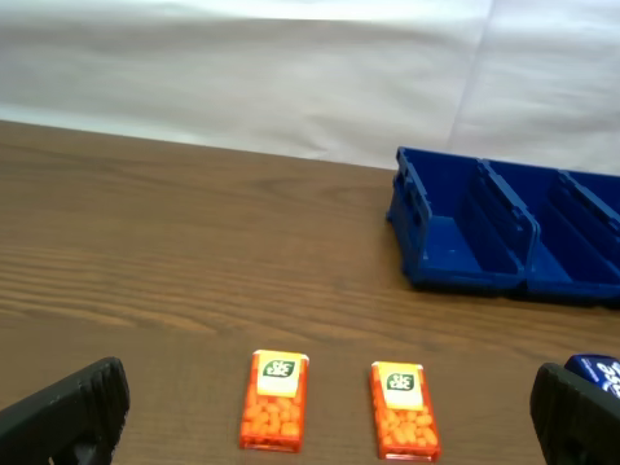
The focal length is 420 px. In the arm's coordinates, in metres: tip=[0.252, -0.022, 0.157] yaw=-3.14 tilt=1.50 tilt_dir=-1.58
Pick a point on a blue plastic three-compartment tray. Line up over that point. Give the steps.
Blue plastic three-compartment tray: at (509, 227)
Where the gripper would land: below the picture
Error right in the picture ≈ 0.174 m
Error up in the picture ≈ 0.287 m
Picture right, in the arm's axes = (cos(yaw), sin(yaw)) = (cos(-3.14), sin(-3.14)) = (-1.000, -0.002)
Picture up, in the arm's axes = (-sin(yaw), cos(yaw)) = (0.002, -1.000)
Move = error right · picture right + error up · picture up = 0.174 · (-1.000, -0.002) + 0.287 · (0.002, -1.000) = (-0.173, -0.287) m
Target = tip + move = (0.252, -0.022) + (-0.173, -0.287) = (0.079, -0.309) m
Distance to move = √((-0.173)² + (-0.287)²) = 0.335 m
Already lined up (within 0.02 m)? 0.335 ≥ 0.02, so no
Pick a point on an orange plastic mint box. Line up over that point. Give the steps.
Orange plastic mint box: at (276, 389)
Where the gripper would land: below the picture
Error right in the picture ≈ -0.014 m
Error up in the picture ≈ 0.115 m
Picture right, in the arm's axes = (cos(yaw), sin(yaw)) = (cos(-3.14), sin(-3.14)) = (-1.000, -0.002)
Picture up, in the arm's axes = (-sin(yaw), cos(yaw)) = (0.002, -1.000)
Move = error right · picture right + error up · picture up = -0.014 · (-1.000, -0.002) + 0.115 · (0.002, -1.000) = (0.014, -0.115) m
Target = tip + move = (0.252, -0.022) + (0.014, -0.115) = (0.266, -0.137) m
Distance to move = √(0.014² + (-0.115)²) = 0.116 m
Already lined up (within 0.02 m)? 0.116 ≥ 0.02, so no
